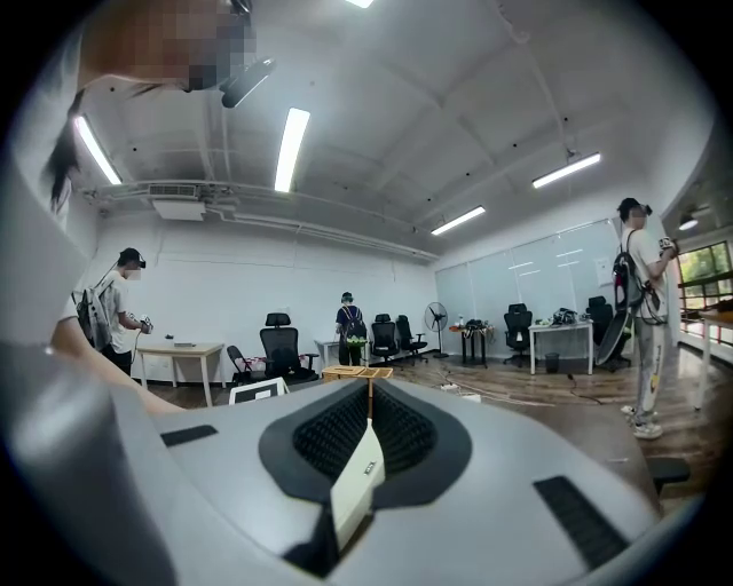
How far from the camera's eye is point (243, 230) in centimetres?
273.2

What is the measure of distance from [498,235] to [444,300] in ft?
6.941

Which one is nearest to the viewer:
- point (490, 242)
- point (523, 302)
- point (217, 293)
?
point (217, 293)

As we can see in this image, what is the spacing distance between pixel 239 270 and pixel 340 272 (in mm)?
1956

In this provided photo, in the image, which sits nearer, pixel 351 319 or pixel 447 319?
pixel 351 319

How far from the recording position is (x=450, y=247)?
4.419 m

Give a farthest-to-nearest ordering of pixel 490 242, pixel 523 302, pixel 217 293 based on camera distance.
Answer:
1. pixel 490 242
2. pixel 523 302
3. pixel 217 293

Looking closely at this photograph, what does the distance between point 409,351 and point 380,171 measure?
161.05 inches

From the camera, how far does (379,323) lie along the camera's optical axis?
12.343ft

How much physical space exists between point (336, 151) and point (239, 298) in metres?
2.961

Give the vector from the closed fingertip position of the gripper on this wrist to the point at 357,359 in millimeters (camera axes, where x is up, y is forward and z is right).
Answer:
(-1048, 2639, -193)

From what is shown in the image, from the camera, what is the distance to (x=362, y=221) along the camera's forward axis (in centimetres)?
404.3

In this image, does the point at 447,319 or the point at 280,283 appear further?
the point at 447,319

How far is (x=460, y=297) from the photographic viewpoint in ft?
13.310

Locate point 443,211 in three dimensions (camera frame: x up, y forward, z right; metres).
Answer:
(2.059, 3.887, 1.840)

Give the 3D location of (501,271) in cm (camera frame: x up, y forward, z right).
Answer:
(47.6, 324.6, 287.0)

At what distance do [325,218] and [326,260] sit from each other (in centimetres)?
97.9

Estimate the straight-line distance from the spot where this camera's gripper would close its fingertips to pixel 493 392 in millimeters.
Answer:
2664

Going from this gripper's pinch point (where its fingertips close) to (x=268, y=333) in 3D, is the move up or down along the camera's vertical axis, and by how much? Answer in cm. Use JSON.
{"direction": "down", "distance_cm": 44.8}

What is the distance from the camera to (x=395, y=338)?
12.608 ft

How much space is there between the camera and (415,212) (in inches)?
161.69

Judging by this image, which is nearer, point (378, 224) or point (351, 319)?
point (351, 319)

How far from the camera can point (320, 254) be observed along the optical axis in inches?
136.12

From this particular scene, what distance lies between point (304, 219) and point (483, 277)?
13.722ft

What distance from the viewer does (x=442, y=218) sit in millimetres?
4163

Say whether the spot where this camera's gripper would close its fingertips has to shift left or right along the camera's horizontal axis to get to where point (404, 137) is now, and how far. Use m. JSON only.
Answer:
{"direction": "right", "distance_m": 0.555}

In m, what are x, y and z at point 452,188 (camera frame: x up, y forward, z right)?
(2.250, 3.150, 1.769)
